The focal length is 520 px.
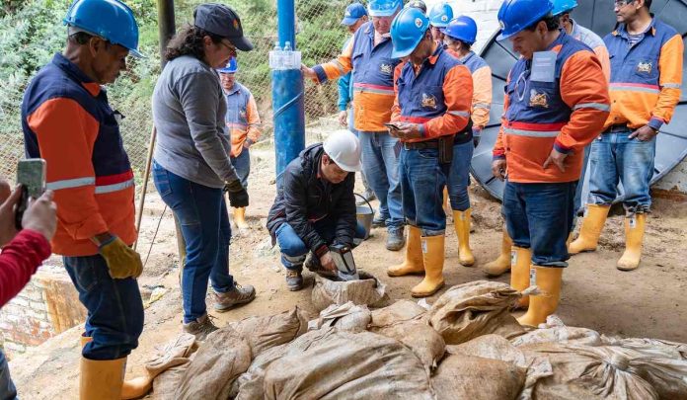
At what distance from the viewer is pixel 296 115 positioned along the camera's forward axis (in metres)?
4.24

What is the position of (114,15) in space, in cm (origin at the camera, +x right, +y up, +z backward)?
(-88, 71, -199)

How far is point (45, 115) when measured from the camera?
72.1 inches

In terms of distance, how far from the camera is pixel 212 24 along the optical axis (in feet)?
8.77

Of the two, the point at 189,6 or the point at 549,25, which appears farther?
the point at 189,6

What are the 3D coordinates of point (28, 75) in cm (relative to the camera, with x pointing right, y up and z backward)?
(-550, 217, -902)

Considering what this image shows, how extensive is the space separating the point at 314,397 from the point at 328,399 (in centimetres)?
5

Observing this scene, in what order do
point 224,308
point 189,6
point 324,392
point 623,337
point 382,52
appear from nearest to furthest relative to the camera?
point 324,392 < point 623,337 < point 224,308 < point 382,52 < point 189,6

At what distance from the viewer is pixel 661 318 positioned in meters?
3.25

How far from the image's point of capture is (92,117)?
1965 mm

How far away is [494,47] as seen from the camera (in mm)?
5477

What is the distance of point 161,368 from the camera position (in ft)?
8.32

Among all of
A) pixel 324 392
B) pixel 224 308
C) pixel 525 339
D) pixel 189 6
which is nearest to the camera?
pixel 324 392

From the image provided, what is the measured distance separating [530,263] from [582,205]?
2.29 m

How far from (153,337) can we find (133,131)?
5.94 meters

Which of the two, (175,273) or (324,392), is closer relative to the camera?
(324,392)

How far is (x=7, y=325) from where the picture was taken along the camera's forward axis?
5789 mm

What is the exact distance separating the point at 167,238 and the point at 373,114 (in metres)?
3.03

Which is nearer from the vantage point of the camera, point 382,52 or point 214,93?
point 214,93

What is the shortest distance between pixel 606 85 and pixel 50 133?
2.51 m

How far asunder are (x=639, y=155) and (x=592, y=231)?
0.77 meters

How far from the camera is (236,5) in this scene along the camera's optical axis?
960 cm

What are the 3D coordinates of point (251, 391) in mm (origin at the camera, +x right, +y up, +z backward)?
(-378, -783, -2117)
